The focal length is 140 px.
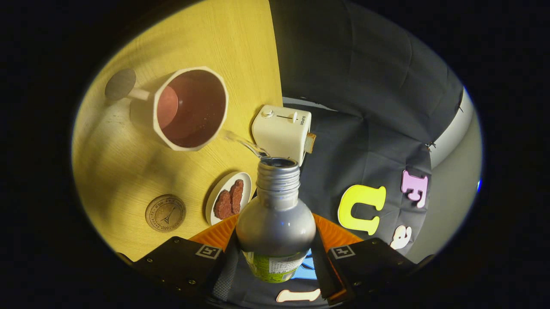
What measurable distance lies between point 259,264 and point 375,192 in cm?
78.6

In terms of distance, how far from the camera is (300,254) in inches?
3.47

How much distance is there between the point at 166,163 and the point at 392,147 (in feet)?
3.73

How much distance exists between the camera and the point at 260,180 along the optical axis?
92 millimetres

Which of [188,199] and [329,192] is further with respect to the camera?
[329,192]

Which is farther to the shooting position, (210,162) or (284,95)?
(284,95)

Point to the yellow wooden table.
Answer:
(129,167)

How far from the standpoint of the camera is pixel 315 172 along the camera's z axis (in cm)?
70.2

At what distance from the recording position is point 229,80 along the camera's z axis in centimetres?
25.4

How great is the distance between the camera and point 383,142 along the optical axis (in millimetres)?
767

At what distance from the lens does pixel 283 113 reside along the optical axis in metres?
0.39

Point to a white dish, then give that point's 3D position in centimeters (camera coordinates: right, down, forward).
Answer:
[212, 203], at (-14.2, 10.8, 27.0)

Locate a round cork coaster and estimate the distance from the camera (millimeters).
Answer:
[165, 213], 165 millimeters

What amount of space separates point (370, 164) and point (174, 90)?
905 millimetres

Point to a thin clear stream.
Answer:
(249,144)

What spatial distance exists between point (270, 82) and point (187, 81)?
0.43m

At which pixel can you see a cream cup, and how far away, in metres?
(189,109), 0.149 metres

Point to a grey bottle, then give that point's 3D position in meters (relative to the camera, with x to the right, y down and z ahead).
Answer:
(276, 219), at (-0.001, 0.046, 0.088)

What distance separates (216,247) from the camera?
6.9 centimetres

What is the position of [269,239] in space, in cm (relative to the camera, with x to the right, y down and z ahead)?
(-0.6, 6.3, 8.2)

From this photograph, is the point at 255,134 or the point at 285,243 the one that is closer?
the point at 285,243

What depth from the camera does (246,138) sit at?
1.359 feet

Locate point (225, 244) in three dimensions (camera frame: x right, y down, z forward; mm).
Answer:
(-38, 70, 79)
